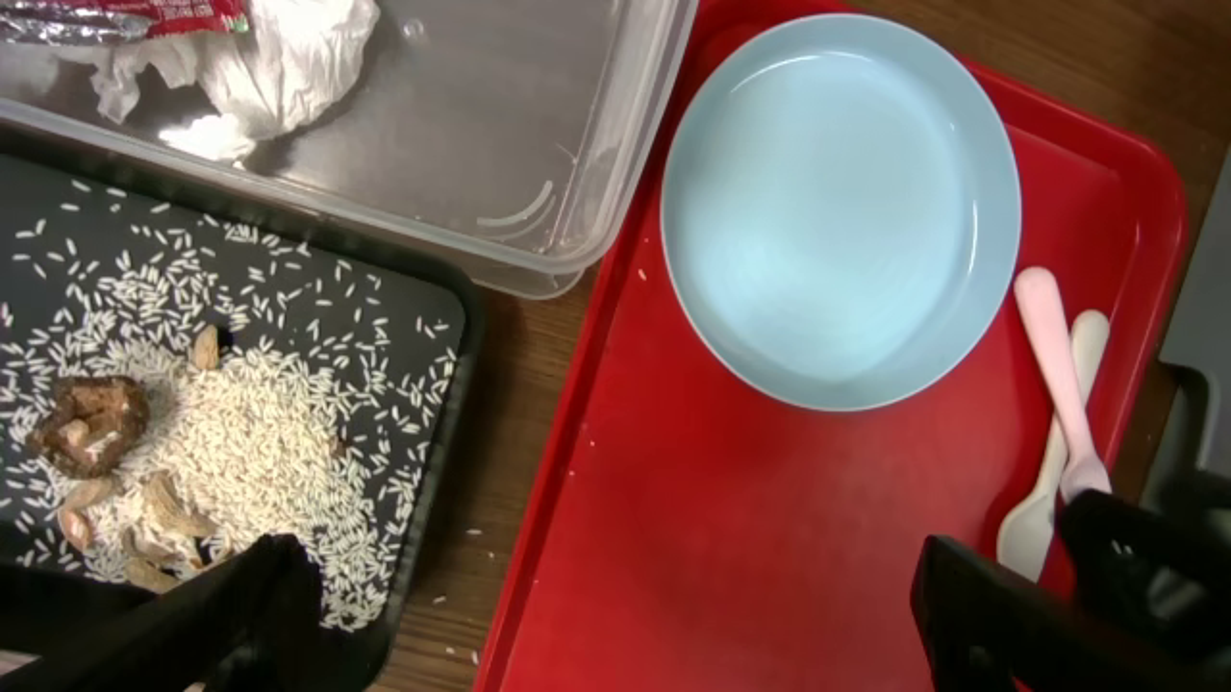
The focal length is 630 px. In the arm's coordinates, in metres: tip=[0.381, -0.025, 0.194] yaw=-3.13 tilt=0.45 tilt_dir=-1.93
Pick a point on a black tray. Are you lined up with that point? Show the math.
Black tray: pixel (52, 604)
Going straight down, the gripper lands at: (544, 400)
Error right in the image: about -0.203 m
Error up in the image: about -0.081 m
Image right, in the arm's axes = (cos(yaw), sin(yaw)) = (cos(-3.13), sin(-3.13)) = (-1.000, -0.012)
Image up, in the arm's axes = (-sin(yaw), cos(yaw)) = (0.012, -1.000)
Move = error right * image right + error up * image up = -0.203 * (-1.000, -0.012) + (-0.081) * (0.012, -1.000) = (0.202, 0.083) m
Target = tip + move = (0.381, -0.025) + (0.202, 0.083) = (0.583, 0.058) m
Distance to move = sqrt(0.202^2 + 0.083^2) = 0.218 m
Lined up (within 0.02 m)? 0.218 >= 0.02, so no
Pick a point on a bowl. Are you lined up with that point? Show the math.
Bowl: pixel (843, 193)
Going straight down, the gripper lands at: (544, 400)
Error right in the image: about 0.148 m
Error up in the image: about 0.103 m
Image right, in the arm's axes = (cos(yaw), sin(yaw)) = (cos(-3.13), sin(-3.13)) = (-1.000, -0.012)
Image up, in the arm's axes = (-sin(yaw), cos(yaw)) = (0.012, -1.000)
Move = error right * image right + error up * image up = 0.148 * (-1.000, -0.012) + 0.103 * (0.012, -1.000) = (-0.147, -0.105) m
Target = tip + move = (0.381, -0.025) + (-0.147, -0.105) = (0.234, -0.130) m
Distance to move = sqrt((-0.147)^2 + (-0.105)^2) = 0.181 m
Lined up (within 0.02 m)? 0.181 >= 0.02, so no
